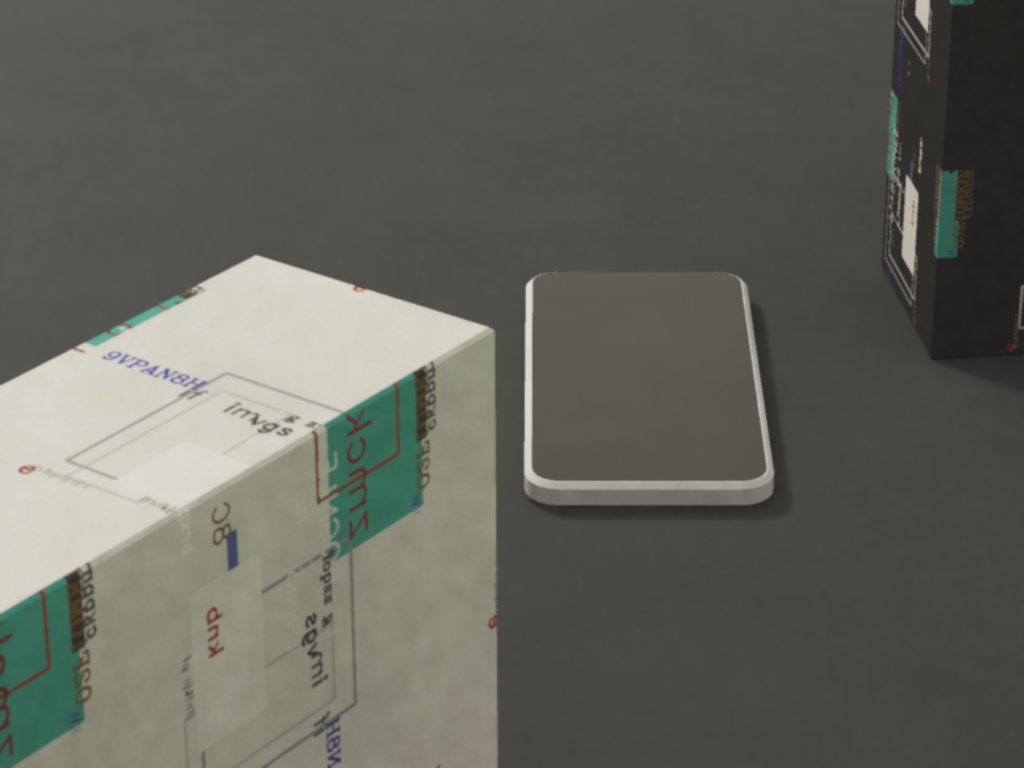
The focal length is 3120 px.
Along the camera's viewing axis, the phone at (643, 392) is 915 mm out.
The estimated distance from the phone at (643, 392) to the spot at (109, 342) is 337 mm.
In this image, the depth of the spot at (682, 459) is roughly 877 mm.
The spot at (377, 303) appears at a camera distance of 614 mm.
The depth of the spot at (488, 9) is 1239 mm.
